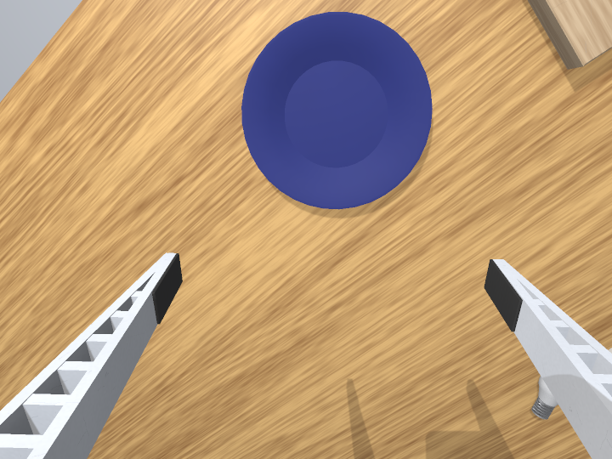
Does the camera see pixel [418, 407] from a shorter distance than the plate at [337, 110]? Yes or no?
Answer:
No.
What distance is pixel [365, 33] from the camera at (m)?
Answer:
0.371 meters, roughly.
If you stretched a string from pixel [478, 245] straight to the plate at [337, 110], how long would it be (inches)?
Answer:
Roughly 7.4 inches in a straight line.
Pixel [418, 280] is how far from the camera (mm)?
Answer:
I'd say 439 millimeters.
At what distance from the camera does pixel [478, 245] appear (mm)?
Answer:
That's 421 millimeters.
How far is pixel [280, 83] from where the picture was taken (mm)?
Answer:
Roughly 399 millimeters.
